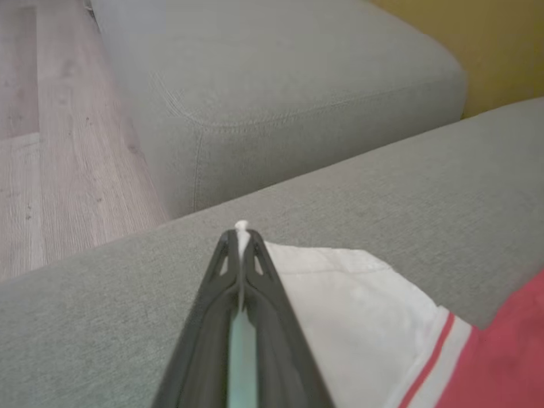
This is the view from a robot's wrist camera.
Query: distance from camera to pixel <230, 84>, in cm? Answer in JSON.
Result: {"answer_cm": 36.5}
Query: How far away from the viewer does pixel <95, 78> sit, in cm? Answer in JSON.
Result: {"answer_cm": 95.7}
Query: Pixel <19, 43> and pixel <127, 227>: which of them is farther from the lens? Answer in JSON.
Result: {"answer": "pixel <19, 43>"}
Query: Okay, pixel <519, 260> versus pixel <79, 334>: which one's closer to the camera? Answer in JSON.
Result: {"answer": "pixel <79, 334>"}
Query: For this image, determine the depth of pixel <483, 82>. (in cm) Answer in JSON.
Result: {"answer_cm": 57.5}
